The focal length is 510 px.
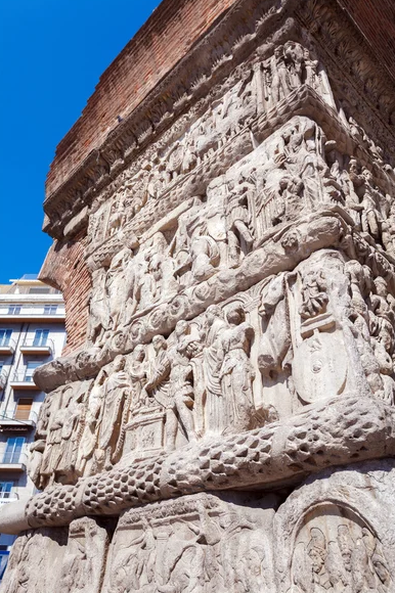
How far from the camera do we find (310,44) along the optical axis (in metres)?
4.59

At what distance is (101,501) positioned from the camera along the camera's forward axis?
3.40 m

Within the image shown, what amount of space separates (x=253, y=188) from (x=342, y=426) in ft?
6.99

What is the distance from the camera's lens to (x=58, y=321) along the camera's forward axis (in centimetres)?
2632

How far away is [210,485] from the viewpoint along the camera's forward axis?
2.77m

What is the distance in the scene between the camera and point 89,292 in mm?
5744

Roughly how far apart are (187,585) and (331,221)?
2144 mm

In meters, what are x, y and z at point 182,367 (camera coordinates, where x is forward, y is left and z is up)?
(3.49, 0.10, -0.49)

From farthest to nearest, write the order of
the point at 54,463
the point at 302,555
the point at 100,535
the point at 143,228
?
the point at 143,228 > the point at 54,463 > the point at 100,535 > the point at 302,555

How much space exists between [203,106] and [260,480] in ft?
12.9

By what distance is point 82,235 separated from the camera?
6562 mm

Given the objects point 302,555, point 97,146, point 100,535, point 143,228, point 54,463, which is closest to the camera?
point 302,555

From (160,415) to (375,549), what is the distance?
68.3 inches

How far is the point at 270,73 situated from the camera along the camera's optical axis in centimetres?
456

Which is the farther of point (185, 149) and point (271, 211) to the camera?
point (185, 149)

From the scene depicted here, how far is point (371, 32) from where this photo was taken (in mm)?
5408

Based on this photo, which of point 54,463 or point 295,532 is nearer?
point 295,532

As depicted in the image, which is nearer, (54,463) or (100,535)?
(100,535)

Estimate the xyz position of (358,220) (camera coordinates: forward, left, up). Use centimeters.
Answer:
(364, -115, 55)

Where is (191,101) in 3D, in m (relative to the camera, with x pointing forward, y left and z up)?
(5.45, 0.06, 2.08)

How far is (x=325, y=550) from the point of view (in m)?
2.23

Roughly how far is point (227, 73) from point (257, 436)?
3881 millimetres

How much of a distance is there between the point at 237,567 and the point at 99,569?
47.2 inches
